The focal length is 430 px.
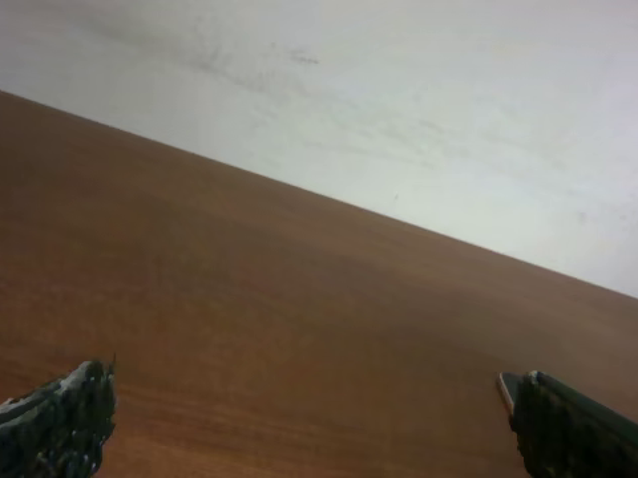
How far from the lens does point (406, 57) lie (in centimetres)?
53.7

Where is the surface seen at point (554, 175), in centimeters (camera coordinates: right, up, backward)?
(33.0, 8.8, -59.8)

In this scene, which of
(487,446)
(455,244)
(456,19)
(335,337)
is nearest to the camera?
(487,446)

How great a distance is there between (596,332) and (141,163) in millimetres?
614

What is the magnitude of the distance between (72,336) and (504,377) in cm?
36.5

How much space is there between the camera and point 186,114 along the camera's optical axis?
58.7cm

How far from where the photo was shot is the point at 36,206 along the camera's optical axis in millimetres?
402

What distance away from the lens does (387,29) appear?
52.3 centimetres

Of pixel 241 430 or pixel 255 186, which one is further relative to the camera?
pixel 255 186

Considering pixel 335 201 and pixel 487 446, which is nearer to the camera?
pixel 487 446

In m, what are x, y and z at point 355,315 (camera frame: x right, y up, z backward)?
(0.035, -0.074, -0.418)

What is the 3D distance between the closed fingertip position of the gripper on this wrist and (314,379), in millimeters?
249

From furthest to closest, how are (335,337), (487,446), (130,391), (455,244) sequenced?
1. (455,244)
2. (335,337)
3. (487,446)
4. (130,391)

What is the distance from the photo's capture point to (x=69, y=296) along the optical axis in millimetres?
324

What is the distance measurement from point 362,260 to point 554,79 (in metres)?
0.337

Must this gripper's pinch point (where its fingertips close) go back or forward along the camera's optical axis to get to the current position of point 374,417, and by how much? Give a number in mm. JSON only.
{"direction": "forward", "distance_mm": 224}

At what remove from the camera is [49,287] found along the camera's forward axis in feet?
1.068

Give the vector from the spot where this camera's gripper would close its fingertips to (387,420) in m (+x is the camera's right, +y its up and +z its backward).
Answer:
(0.051, -0.102, -0.226)

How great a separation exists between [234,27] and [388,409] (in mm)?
469

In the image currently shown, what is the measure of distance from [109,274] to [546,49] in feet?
1.801

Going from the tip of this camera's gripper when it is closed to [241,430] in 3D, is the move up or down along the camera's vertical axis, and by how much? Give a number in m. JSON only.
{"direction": "down", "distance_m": 0.090}

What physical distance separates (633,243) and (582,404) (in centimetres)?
70.7

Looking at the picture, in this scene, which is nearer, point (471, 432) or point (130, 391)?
point (130, 391)

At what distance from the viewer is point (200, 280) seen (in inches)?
15.28

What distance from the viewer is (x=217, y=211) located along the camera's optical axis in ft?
1.639

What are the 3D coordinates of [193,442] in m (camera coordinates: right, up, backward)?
(-0.076, -0.123, -0.260)

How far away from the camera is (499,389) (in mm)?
391
